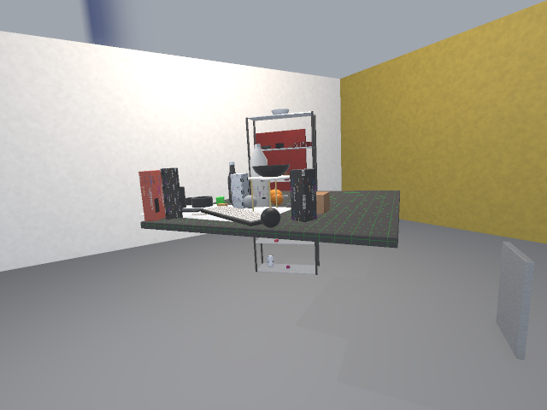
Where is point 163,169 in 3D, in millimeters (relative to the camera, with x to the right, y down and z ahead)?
(-460, -149, 1168)

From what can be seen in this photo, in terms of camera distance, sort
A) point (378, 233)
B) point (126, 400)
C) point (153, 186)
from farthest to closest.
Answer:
point (126, 400) → point (153, 186) → point (378, 233)

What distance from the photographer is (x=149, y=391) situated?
1.321 meters

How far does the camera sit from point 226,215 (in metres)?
1.143

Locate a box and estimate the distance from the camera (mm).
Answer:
(239, 189), 1361 mm

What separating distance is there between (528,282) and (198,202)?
65.64 inches

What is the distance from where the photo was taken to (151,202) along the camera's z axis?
3.834ft

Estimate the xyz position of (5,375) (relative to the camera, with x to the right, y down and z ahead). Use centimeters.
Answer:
(-142.0, 90.4, 147.6)

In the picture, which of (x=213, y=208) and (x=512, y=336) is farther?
(x=512, y=336)

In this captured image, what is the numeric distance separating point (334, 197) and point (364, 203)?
0.870 ft

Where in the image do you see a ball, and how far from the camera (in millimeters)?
[270,217], 922 millimeters

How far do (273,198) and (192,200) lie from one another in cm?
43.9

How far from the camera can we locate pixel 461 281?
2269mm

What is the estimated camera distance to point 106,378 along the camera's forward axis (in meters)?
1.416

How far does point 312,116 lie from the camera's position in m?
2.315

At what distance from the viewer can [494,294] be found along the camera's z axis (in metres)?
2.043

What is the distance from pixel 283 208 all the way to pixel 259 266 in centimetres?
163.8

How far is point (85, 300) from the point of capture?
2281 mm

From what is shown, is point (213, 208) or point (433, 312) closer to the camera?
point (213, 208)
